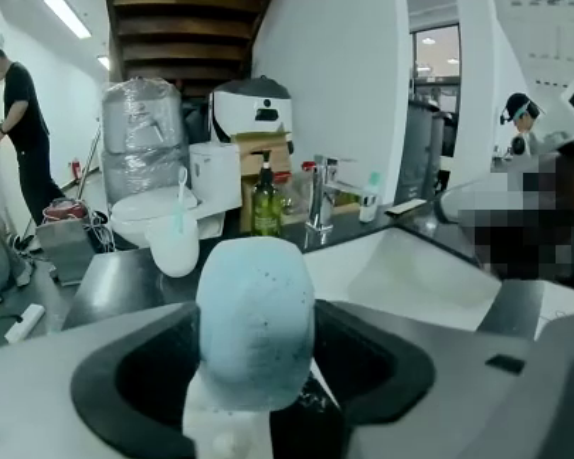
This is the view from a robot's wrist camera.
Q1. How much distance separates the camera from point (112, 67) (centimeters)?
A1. 121.0 centimeters

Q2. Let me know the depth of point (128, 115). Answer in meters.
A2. 0.893 meters

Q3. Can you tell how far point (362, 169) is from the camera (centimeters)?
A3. 110.3 centimeters

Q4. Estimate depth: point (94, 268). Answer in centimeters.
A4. 29.5 centimeters

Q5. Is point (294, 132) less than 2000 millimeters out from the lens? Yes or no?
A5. Yes

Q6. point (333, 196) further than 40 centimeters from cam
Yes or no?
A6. Yes

